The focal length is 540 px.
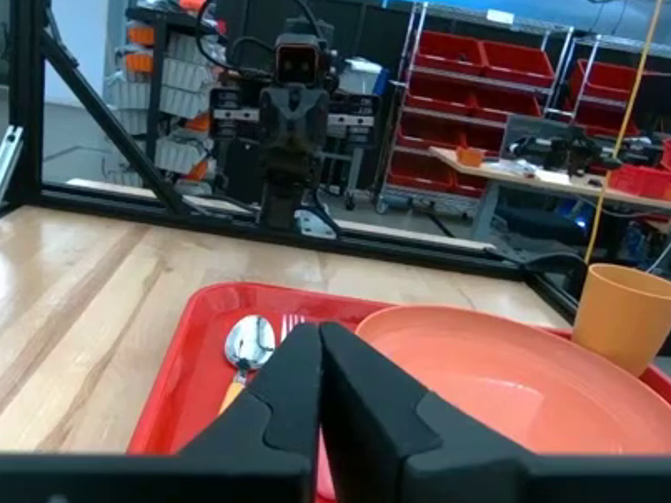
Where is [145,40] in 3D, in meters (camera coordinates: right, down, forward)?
(-0.900, -0.998, 2.449)

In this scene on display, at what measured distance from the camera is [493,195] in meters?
2.909

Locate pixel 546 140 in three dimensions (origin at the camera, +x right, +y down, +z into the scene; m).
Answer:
(1.000, -0.532, 2.738)

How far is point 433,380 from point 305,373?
0.412 meters

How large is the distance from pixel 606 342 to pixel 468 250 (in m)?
0.331

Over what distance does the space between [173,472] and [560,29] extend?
4959 mm

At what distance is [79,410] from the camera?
0.334 metres

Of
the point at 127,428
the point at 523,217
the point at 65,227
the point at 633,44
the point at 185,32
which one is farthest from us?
the point at 633,44

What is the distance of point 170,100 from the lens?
8.241 feet

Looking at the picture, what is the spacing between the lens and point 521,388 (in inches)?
19.48

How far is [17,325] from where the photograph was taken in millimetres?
411

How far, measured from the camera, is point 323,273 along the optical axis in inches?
26.38

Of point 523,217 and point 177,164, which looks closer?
point 177,164

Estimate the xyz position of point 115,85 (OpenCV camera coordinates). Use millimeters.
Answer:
(-1038, -783, 2425)

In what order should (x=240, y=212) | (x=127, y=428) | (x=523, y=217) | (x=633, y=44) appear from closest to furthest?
(x=127, y=428) < (x=240, y=212) < (x=523, y=217) < (x=633, y=44)

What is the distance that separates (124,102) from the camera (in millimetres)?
2447

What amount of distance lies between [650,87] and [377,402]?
4.271 m

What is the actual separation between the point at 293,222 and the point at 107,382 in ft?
1.385

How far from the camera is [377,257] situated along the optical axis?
76.0 cm

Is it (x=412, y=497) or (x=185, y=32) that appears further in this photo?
(x=185, y=32)

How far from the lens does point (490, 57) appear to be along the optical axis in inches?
163.87

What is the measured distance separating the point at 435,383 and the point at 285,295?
163 millimetres

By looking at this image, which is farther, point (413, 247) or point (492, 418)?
point (413, 247)
